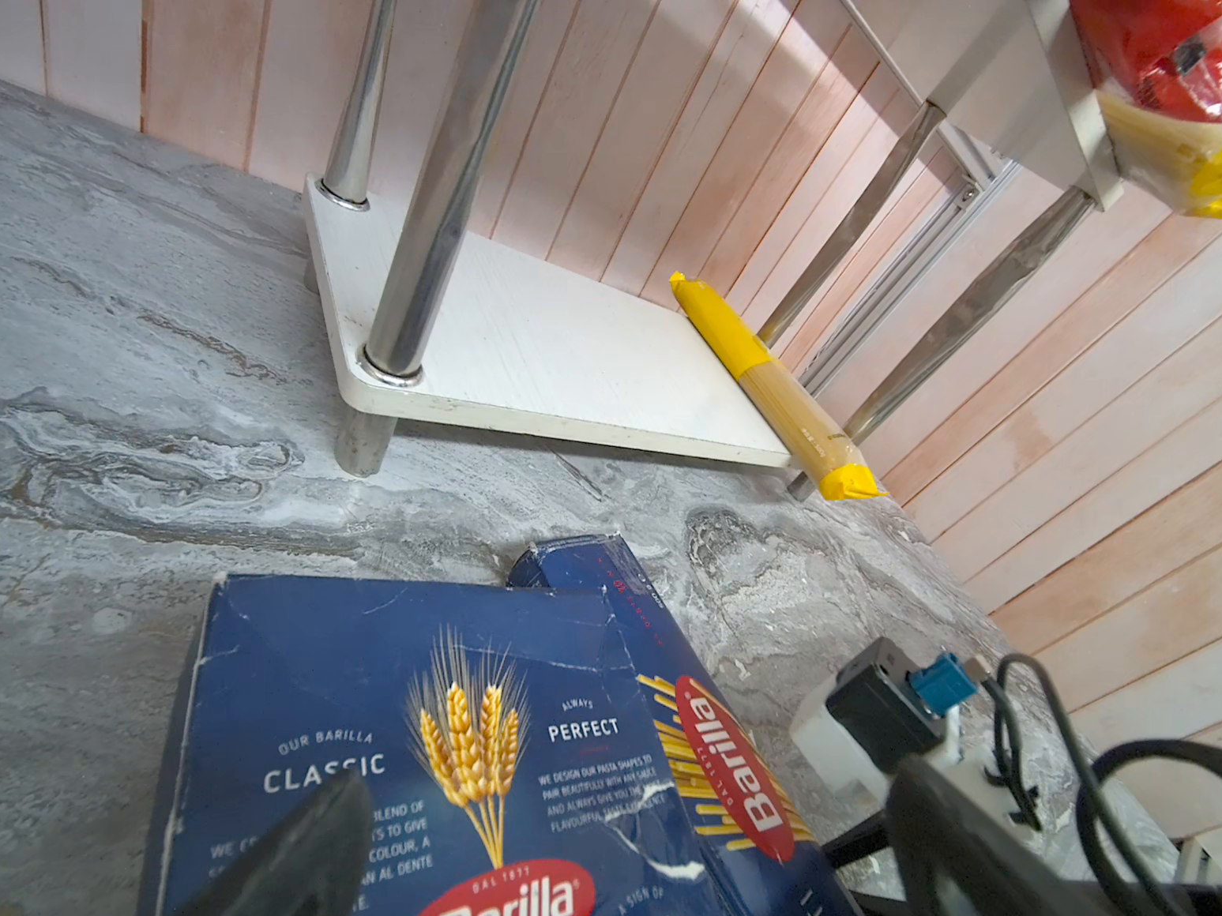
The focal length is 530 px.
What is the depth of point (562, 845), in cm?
15.2
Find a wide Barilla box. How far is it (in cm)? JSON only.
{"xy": [461, 692], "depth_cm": 17.0}
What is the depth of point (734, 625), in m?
0.38
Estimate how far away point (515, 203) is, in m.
0.56
